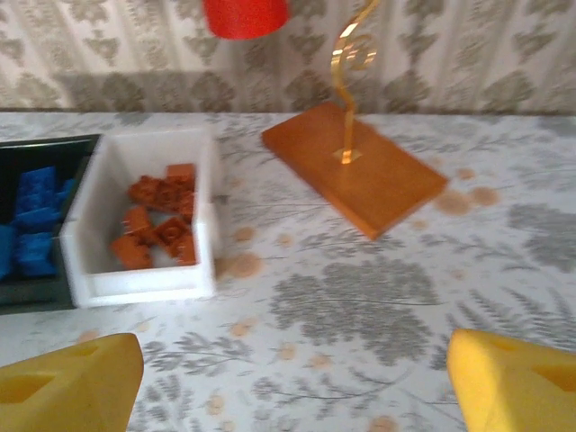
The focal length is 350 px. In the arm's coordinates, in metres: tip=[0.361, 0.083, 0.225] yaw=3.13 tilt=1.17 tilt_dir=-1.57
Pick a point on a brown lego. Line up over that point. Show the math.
Brown lego: pixel (132, 254)
Where the gripper would land: below the image
Error right in the image ~ -0.156 m
Error up in the image ~ 0.161 m
Image right, in the arm's axes = (cos(yaw), sin(yaw)) = (cos(3.13), sin(3.13)) = (-1.000, 0.012)
Image up, in the arm's axes = (-sin(yaw), cos(yaw)) = (-0.012, -1.000)
Move = error right * image right + error up * image up = -0.156 * (-1.000, 0.012) + 0.161 * (-0.012, -1.000) = (0.154, -0.163) m
New position = tip + move = (0.361, 0.083) + (0.154, -0.163) = (0.515, -0.080) m
Distance to move = sqrt(0.154**2 + (-0.163)**2) = 0.224 m
Lined up before moving (within 0.02 m)? 0.224 >= 0.02, so no
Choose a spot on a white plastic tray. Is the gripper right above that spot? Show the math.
White plastic tray: pixel (129, 155)
Where the gripper would land: below the image
Error right in the image ~ -0.184 m
Error up in the image ~ 0.280 m
Image right, in the arm's axes = (cos(yaw), sin(yaw)) = (cos(3.13), sin(3.13)) = (-1.000, 0.012)
Image up, in the arm's axes = (-sin(yaw), cos(yaw)) = (-0.012, -1.000)
Move = error right * image right + error up * image up = -0.184 * (-1.000, 0.012) + 0.280 * (-0.012, -1.000) = (0.181, -0.282) m
New position = tip + move = (0.361, 0.083) + (0.181, -0.282) = (0.542, -0.199) m
Distance to move = sqrt(0.181**2 + (-0.282)**2) = 0.335 m
Lined up (within 0.02 m)? 0.335 >= 0.02, so no
